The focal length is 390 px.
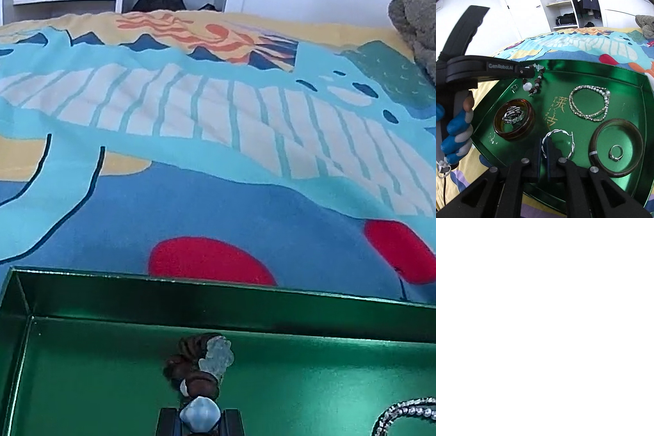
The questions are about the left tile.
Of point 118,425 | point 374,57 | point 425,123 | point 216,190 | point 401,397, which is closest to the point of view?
point 118,425

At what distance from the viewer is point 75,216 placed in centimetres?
21.1

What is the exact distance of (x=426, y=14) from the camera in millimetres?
587

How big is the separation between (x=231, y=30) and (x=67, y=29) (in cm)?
28.4

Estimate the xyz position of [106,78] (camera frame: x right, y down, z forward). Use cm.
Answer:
(-11.0, -14.9, 37.9)

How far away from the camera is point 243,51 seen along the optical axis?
0.55 metres

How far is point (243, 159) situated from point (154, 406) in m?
0.18

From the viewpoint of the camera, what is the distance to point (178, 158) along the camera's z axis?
0.27 metres

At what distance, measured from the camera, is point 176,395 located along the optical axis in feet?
0.48

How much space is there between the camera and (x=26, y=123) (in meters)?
0.29

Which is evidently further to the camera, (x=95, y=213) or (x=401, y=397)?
(x=95, y=213)

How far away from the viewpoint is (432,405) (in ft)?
0.53

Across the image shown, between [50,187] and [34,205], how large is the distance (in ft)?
0.06

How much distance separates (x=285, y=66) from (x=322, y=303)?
0.44 meters

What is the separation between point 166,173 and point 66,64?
0.26 metres

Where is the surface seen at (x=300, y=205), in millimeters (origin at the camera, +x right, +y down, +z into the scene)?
(52, -9, 249)

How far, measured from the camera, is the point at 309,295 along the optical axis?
0.16m

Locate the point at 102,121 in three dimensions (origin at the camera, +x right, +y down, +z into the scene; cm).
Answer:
(-9.0, -8.1, 30.3)

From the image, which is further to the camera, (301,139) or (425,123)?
(425,123)

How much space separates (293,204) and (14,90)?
291 millimetres

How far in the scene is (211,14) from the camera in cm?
80.3

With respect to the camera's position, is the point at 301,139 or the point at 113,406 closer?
the point at 113,406

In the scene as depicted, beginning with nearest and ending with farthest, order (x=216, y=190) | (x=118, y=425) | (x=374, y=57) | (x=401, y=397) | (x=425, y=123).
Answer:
(x=118, y=425) → (x=401, y=397) → (x=216, y=190) → (x=425, y=123) → (x=374, y=57)
